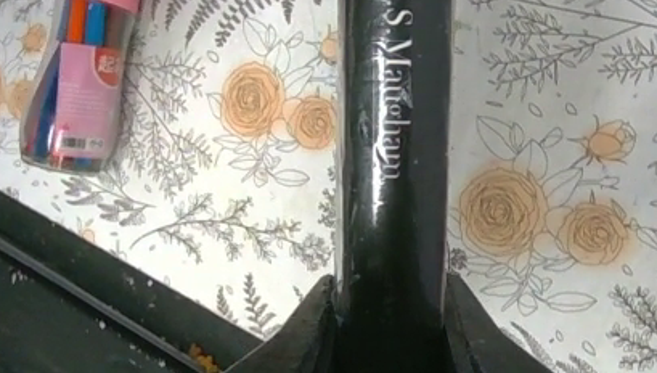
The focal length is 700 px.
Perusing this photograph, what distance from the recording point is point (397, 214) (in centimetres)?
10.3

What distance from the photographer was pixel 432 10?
4.00 inches

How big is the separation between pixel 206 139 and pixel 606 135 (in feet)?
0.69

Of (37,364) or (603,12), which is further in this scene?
(37,364)

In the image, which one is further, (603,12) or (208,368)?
(208,368)

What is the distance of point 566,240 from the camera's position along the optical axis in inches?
11.39

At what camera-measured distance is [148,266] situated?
40.4cm

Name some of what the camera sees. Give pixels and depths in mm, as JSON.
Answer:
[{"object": "black book", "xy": [399, 100], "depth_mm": 102}]

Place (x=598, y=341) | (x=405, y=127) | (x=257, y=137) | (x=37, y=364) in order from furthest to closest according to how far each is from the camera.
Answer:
(x=37, y=364), (x=257, y=137), (x=598, y=341), (x=405, y=127)

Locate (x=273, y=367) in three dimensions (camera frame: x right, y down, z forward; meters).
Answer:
(-0.007, 0.023, 0.088)

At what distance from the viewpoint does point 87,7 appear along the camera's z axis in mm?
386

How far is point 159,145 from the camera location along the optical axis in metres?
0.40

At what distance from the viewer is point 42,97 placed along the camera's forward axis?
15.49 inches

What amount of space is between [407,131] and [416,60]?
1.0 centimetres

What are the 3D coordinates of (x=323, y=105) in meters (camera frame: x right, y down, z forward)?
(-0.001, -0.040, 0.352)

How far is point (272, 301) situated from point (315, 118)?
0.317 ft

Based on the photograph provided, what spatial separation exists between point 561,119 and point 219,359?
220 millimetres

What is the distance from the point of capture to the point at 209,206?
384 millimetres
